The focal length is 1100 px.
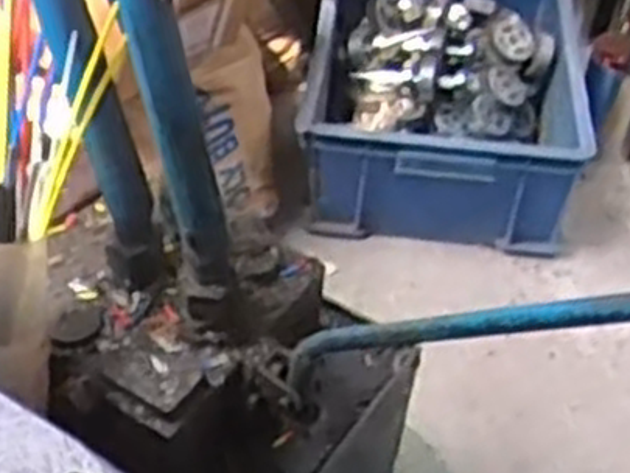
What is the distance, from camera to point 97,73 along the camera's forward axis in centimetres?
56.1

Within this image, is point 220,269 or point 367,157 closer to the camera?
point 220,269

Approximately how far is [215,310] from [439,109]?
66.9 centimetres

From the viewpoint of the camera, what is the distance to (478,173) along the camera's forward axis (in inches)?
42.69

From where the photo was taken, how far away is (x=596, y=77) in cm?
124.0

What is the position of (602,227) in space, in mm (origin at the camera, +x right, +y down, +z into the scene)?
(320, -9, 1225)

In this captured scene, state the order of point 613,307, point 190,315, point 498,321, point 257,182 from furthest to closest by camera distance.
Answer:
point 257,182, point 190,315, point 498,321, point 613,307

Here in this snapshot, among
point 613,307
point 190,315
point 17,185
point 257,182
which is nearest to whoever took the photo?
point 613,307

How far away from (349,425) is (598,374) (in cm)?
45.1

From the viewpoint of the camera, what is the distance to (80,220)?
2.286 feet

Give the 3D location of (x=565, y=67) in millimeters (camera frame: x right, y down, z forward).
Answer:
(278, -187, 1224)

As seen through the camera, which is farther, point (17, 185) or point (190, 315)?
point (190, 315)

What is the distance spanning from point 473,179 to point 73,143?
0.596 m

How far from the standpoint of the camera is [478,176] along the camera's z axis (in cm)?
108.6

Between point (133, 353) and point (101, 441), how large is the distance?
0.050 m

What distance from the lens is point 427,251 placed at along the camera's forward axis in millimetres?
1184

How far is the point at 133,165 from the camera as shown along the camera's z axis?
60.6 cm

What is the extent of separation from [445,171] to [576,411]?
0.867 ft

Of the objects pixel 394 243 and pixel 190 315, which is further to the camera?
pixel 394 243

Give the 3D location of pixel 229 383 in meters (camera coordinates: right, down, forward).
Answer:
(-0.050, 0.085, 0.638)

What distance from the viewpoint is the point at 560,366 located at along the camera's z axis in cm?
107.8

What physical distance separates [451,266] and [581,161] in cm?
17.8

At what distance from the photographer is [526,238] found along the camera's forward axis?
1.165 metres
